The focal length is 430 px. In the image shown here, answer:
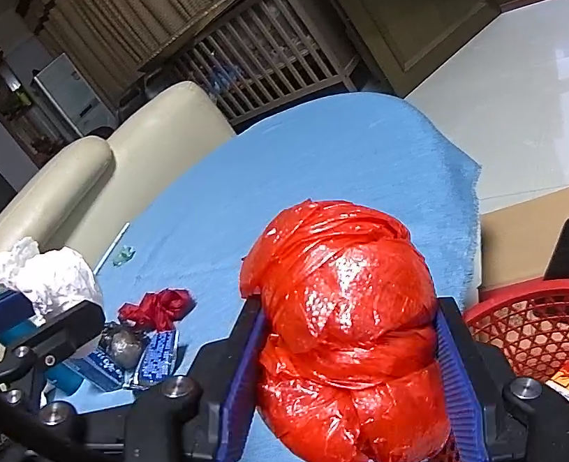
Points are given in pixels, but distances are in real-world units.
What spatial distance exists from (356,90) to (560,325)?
2.158 metres

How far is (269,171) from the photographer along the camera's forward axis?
69.9cm

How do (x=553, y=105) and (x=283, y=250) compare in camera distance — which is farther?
(x=553, y=105)

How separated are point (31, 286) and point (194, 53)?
270.9cm

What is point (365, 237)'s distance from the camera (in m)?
0.113

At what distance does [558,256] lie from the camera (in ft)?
1.413

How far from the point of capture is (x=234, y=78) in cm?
257.4

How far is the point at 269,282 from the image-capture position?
0.382 ft

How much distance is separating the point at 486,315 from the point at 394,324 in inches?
10.77

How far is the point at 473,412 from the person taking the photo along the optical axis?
0.072 m

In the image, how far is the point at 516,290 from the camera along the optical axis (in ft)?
1.051

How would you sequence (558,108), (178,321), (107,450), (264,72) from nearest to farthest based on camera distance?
1. (107,450)
2. (178,321)
3. (558,108)
4. (264,72)

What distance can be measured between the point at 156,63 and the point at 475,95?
2077 millimetres

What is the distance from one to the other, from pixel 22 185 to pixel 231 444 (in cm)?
491.0

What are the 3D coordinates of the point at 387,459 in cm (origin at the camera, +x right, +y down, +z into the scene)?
(2.3, 5.7, 9.3)

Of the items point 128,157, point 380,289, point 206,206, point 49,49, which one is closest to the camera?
point 380,289

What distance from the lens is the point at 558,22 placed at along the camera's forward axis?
1614 mm

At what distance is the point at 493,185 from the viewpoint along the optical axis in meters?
1.218

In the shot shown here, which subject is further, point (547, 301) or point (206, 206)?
point (206, 206)

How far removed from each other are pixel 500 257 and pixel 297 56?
2023 mm

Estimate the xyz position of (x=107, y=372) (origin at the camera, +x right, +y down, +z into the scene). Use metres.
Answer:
(-0.228, 0.181, 0.496)

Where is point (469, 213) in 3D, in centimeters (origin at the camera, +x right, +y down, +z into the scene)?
(16.6, -1.4, 36.3)

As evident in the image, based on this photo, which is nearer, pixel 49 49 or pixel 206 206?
pixel 206 206
